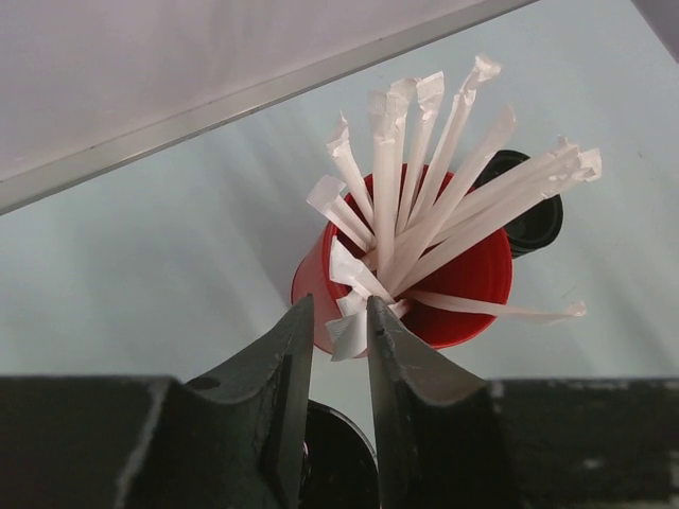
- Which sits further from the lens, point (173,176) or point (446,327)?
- Point (173,176)
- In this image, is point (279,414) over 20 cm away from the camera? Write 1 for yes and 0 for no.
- 0
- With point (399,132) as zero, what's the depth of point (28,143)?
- Approx. 9.8 cm
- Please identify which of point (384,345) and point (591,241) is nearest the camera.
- Point (384,345)
